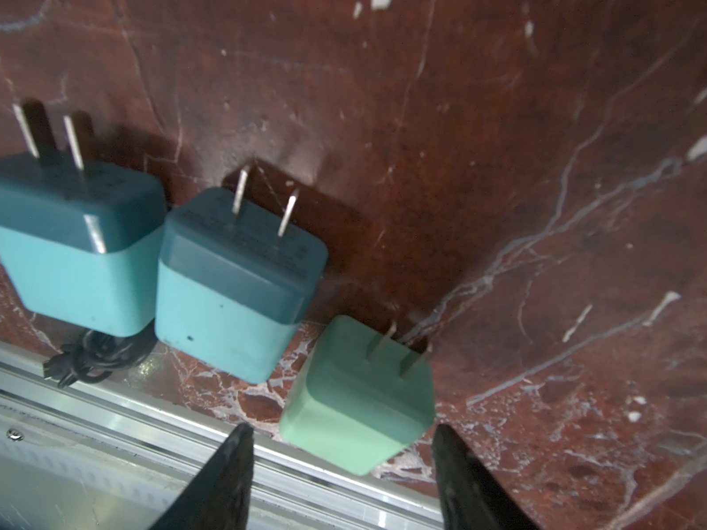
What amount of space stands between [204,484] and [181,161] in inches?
3.26

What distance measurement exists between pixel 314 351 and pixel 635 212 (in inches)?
3.88

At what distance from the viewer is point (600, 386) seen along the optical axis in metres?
0.111

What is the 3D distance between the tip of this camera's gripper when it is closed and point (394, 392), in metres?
0.023

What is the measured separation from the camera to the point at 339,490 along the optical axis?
0.572 ft

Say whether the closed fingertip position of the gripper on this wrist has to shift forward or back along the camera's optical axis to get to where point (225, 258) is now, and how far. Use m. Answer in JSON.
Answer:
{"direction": "back", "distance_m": 0.021}

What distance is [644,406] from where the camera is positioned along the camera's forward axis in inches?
4.46

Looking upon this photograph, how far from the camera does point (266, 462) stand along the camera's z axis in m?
0.171

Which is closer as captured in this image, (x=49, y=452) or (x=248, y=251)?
(x=248, y=251)

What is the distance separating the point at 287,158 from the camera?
0.086 meters

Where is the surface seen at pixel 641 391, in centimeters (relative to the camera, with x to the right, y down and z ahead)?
(10.2, 4.2, 11.0)

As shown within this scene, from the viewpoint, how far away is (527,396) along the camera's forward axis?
11.8cm

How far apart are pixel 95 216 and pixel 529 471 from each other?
0.190m

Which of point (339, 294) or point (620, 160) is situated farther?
point (339, 294)

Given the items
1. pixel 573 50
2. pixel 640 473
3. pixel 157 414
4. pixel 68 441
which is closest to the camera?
pixel 573 50

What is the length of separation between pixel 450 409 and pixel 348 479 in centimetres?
7.9

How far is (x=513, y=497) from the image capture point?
15.2 cm

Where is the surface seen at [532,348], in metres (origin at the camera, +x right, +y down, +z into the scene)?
(0.062, 0.027, 0.107)

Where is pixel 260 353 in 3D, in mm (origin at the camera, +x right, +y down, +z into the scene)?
(-28, 25, 87)

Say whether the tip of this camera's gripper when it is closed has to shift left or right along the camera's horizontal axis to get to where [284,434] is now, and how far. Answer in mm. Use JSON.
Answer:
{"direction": "left", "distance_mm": 20}

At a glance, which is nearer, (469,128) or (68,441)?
(469,128)

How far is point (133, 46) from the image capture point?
0.249 ft

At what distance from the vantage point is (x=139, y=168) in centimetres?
9.2

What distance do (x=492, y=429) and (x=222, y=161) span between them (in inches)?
5.63

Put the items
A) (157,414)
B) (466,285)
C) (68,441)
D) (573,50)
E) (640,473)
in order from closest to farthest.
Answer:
(573,50) < (466,285) < (640,473) < (157,414) < (68,441)

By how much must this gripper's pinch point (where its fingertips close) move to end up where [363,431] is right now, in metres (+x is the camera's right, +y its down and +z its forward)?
(0.009, 0.000, 0.004)

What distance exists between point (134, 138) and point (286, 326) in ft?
0.234
